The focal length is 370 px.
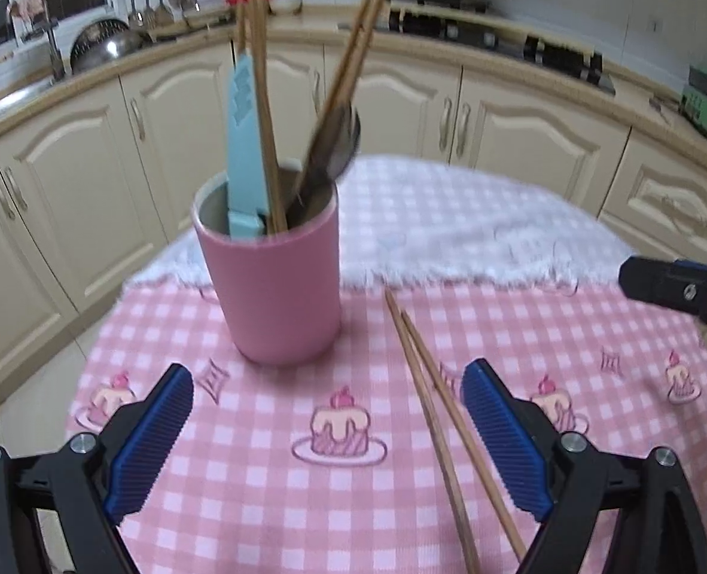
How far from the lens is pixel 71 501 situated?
0.152ft

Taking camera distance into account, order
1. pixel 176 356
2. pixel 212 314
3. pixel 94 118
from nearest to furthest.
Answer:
pixel 176 356
pixel 212 314
pixel 94 118

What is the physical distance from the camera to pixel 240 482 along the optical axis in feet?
0.606

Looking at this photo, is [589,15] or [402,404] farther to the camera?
[589,15]

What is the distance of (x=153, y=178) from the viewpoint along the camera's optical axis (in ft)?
3.421

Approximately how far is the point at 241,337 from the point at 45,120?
95.6 centimetres

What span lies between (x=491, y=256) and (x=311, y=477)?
0.782ft

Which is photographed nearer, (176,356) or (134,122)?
(176,356)

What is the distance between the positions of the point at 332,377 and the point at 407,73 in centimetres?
81.8

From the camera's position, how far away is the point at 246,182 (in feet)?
0.665

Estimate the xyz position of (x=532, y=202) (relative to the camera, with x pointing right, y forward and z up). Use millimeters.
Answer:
(209, 384, 94)

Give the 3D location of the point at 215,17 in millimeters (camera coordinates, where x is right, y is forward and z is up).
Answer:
(-581, 1195, 1166)

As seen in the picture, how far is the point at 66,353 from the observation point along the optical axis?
38.37 inches

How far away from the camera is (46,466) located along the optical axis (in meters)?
0.052

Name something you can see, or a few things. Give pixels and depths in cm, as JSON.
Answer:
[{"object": "pink checked tablecloth", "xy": [264, 494], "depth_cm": 18.1}, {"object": "dark spoon", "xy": [335, 147], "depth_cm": 18.9}, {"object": "light blue utensil", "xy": [243, 147], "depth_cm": 19.7}, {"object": "pink cup", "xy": [279, 279], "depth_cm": 18.3}]

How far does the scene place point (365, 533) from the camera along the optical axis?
169mm

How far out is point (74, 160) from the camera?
769 mm

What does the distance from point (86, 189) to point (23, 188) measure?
0.689 ft
